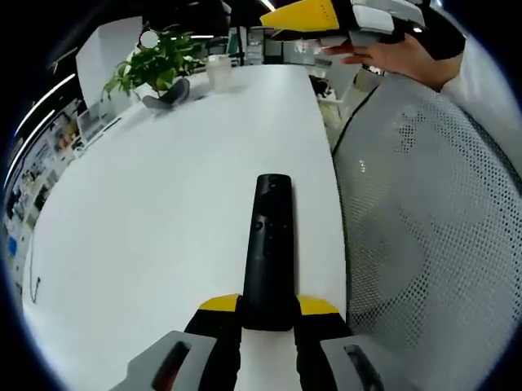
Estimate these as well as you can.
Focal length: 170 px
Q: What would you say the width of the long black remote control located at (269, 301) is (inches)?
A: 1.4in.
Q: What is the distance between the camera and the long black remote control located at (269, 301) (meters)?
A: 0.102m.
